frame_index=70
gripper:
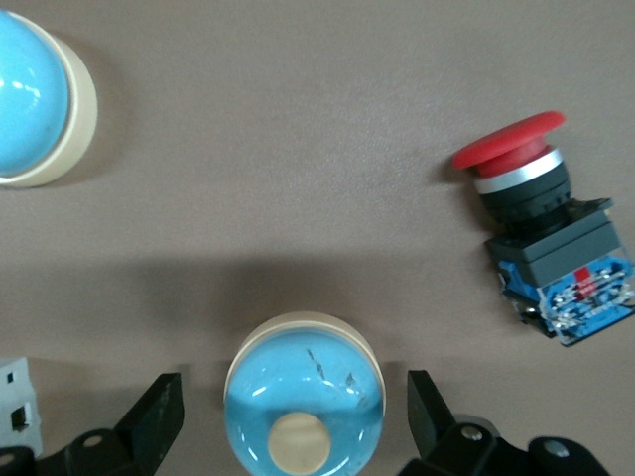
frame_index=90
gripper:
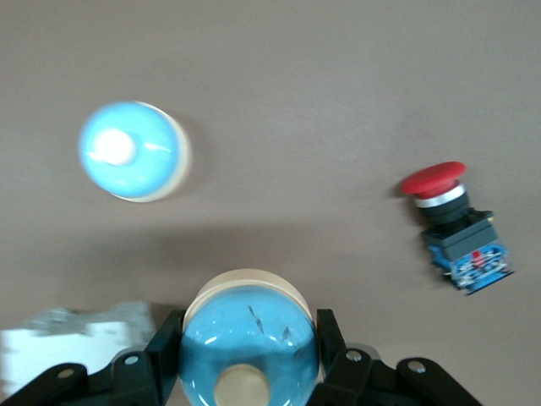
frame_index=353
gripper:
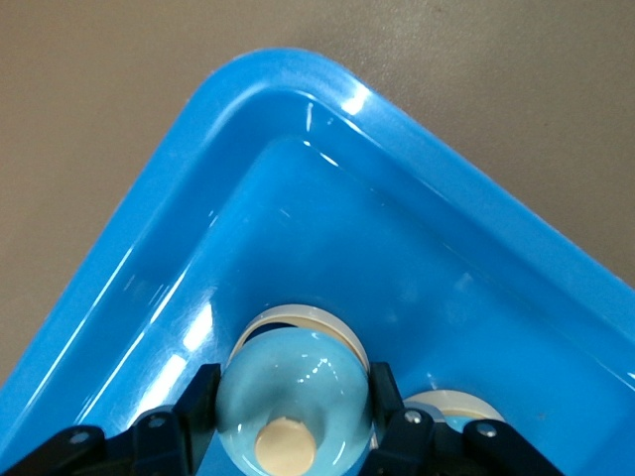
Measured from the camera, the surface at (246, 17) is 15.3 centimeters away.
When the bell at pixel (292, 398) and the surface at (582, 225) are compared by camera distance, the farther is the surface at (582, 225).
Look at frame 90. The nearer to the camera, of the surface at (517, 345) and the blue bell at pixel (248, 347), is the blue bell at pixel (248, 347).
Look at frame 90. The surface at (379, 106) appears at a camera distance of 22.0 centimeters.
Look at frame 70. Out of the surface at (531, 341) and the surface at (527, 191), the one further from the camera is the surface at (531, 341).
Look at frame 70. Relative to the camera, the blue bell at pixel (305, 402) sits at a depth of 12.5 centimeters.
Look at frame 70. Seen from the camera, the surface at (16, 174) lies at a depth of 14.1 centimeters.
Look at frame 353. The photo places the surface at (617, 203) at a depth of 15.6 centimeters.
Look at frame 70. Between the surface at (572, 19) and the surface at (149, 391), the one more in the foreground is the surface at (149, 391).
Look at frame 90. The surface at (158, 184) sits 20.0 centimeters from the camera.
